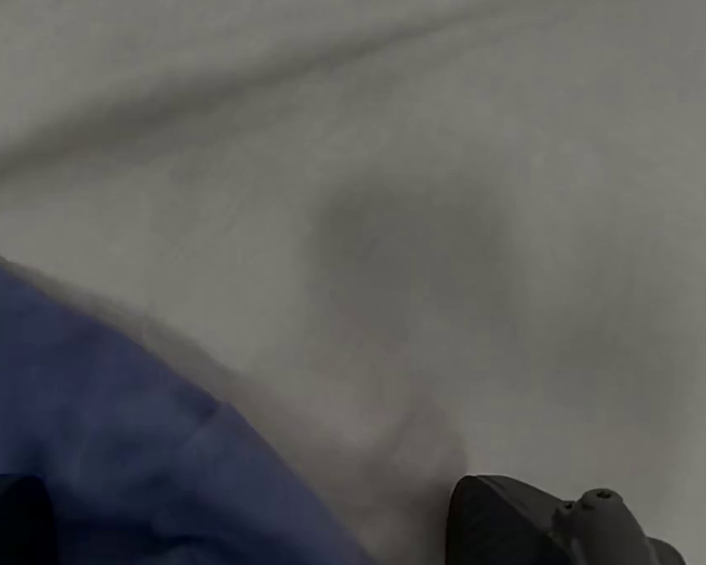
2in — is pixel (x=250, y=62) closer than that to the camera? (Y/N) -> N
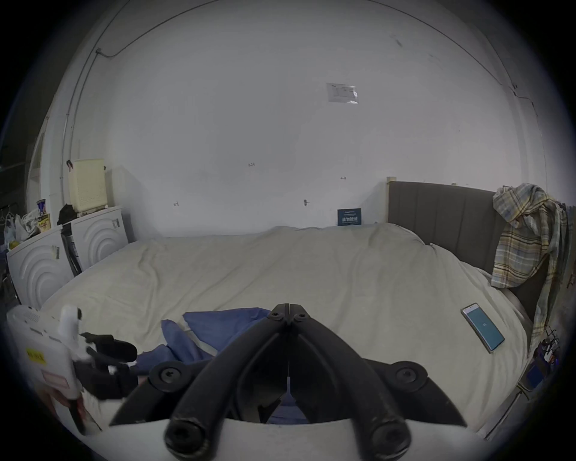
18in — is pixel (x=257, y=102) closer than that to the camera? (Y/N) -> N
